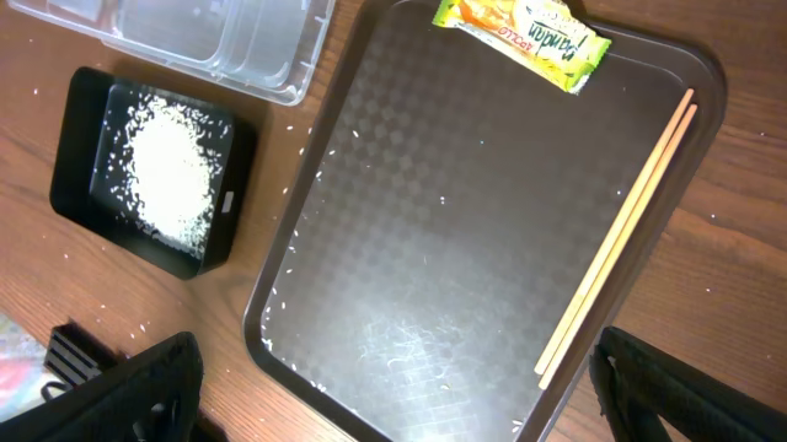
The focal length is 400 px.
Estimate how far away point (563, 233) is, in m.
0.317
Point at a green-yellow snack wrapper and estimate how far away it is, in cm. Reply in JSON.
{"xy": [529, 28], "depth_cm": 31.1}
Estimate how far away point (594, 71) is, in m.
0.308
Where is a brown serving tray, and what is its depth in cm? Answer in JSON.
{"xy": [471, 167], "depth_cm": 34.4}
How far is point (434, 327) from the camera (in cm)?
35.8
